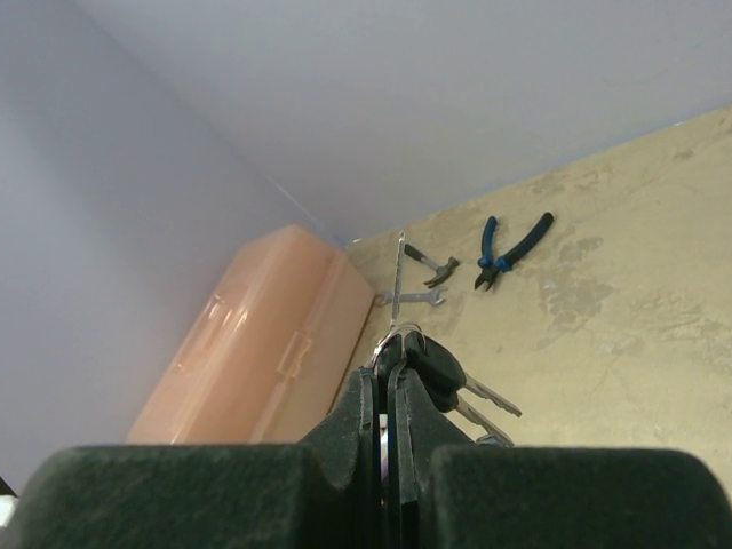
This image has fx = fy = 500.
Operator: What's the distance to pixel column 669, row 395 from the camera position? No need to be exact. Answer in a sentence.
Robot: The range from the camera to pixel column 669, row 395 is 18 in.
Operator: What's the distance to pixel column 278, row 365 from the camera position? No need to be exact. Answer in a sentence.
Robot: The range from the camera to pixel column 278, row 365 is 30 in.
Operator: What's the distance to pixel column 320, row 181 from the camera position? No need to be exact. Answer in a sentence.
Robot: The range from the camera to pixel column 320, row 181 is 40 in.
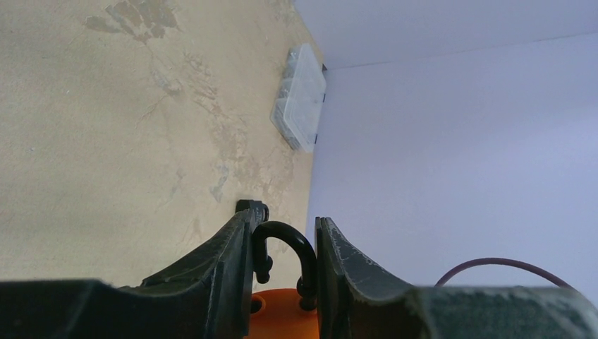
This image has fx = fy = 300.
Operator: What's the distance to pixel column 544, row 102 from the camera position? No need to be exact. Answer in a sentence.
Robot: The range from the camera to pixel column 544, row 102 is 26 in.
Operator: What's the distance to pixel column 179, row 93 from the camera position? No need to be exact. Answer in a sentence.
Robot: The range from the camera to pixel column 179, row 93 is 15 in.
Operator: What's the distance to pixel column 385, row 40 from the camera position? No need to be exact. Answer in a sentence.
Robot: The range from the camera to pixel column 385, row 40 is 30 in.
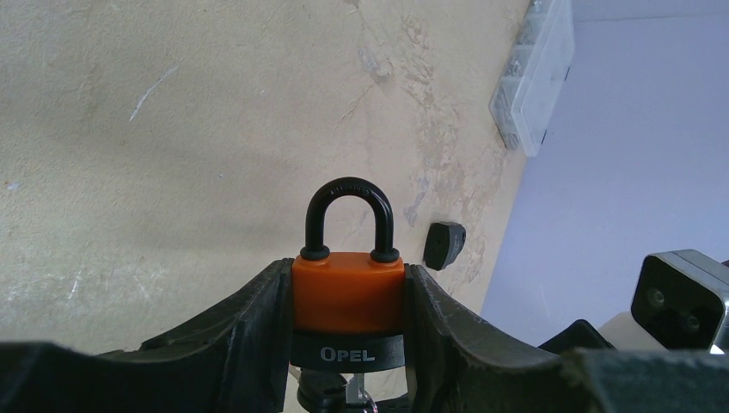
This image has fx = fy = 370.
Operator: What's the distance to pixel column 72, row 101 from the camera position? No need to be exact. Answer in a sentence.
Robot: The range from the camera to pixel column 72, row 101 is 6 in.
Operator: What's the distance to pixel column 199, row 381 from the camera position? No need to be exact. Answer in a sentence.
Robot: The range from the camera to pixel column 199, row 381 is 2 in.
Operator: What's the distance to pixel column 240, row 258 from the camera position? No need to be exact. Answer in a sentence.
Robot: The range from the camera to pixel column 240, row 258 is 10 in.
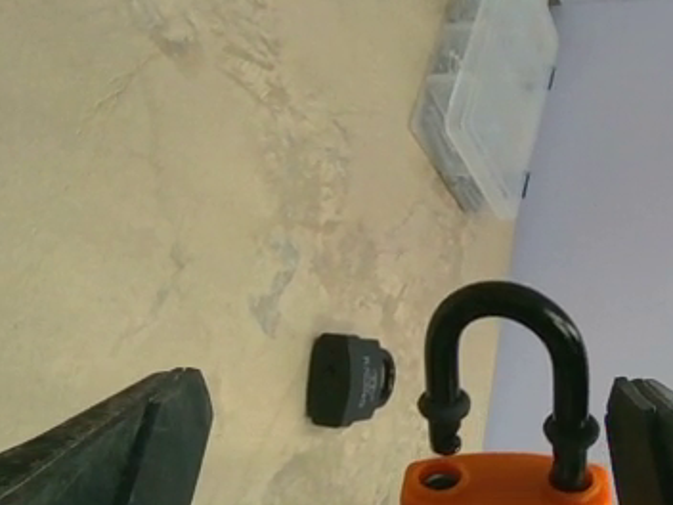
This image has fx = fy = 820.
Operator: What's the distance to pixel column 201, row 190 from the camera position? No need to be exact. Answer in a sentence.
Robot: The range from the camera to pixel column 201, row 190 is 17 in.
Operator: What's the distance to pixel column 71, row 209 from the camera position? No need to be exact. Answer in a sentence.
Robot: The range from the camera to pixel column 71, row 209 is 14 in.
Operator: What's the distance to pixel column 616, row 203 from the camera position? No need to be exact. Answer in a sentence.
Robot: The range from the camera to pixel column 616, row 203 is 32 in.
